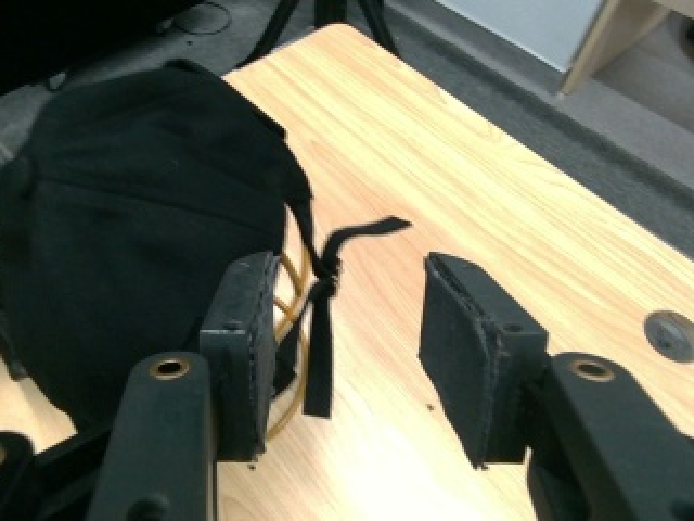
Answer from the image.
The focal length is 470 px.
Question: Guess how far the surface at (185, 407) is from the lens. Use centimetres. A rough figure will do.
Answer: 6 centimetres.

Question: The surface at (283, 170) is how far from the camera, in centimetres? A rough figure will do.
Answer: 25 centimetres.

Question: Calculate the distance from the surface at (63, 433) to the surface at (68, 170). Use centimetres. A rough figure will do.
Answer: 29 centimetres.

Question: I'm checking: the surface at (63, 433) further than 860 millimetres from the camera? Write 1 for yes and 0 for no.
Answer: 0

